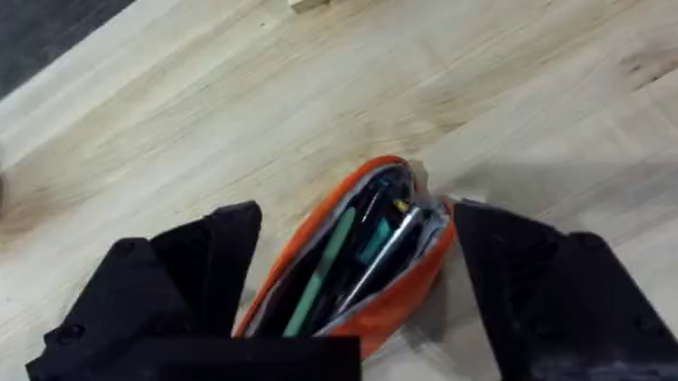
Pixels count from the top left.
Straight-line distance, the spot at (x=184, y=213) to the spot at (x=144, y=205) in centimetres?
5
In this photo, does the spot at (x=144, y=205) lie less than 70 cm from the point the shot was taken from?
yep
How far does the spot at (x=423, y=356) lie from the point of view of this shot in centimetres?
33
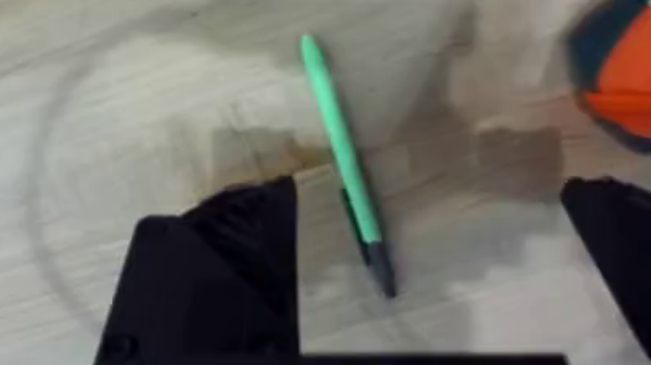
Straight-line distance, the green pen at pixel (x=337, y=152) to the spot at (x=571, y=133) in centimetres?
13
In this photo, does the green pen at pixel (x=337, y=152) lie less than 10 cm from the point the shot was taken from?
nope
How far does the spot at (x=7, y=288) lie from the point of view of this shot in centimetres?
31
